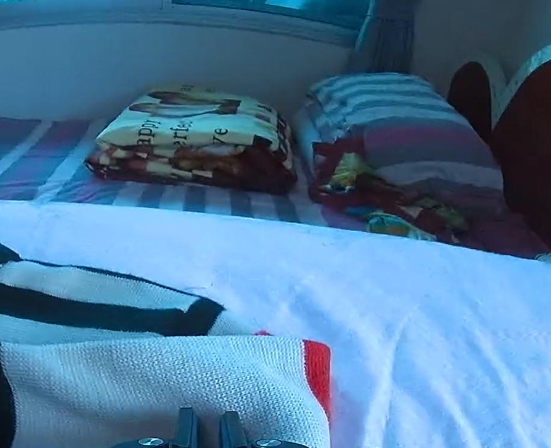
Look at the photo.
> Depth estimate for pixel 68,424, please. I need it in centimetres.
14.2 cm
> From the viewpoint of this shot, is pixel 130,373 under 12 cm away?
No
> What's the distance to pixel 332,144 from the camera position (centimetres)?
119.0 cm
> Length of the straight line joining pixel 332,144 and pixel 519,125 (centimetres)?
67.0 cm
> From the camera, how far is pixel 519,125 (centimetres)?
130.2 cm
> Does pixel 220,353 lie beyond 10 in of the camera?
No
